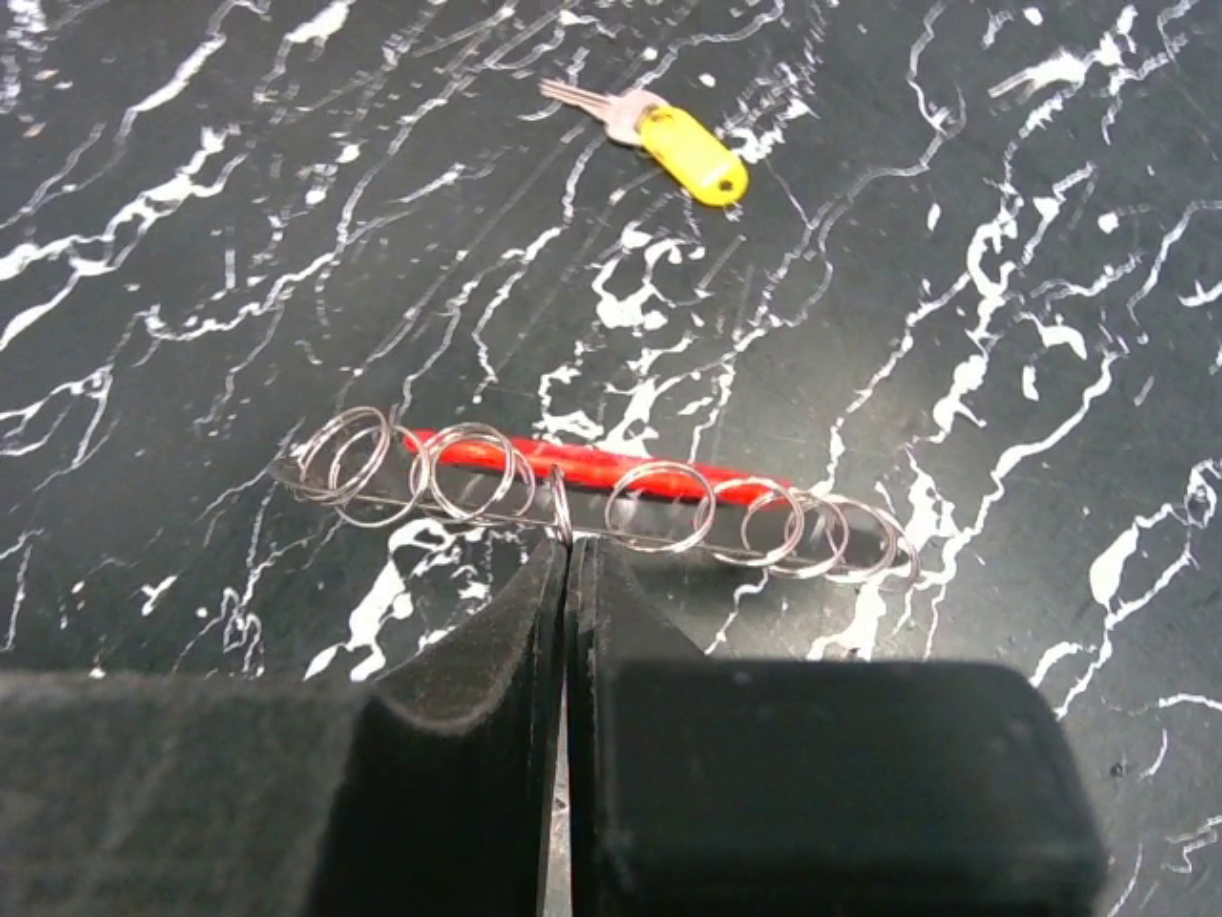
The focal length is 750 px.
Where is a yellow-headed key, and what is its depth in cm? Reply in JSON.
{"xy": [676, 138], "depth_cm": 28.2}
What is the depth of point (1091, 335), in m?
0.253
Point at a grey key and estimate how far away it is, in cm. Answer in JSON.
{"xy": [621, 113], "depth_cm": 29.1}
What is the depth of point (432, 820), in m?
0.039
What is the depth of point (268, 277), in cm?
29.2
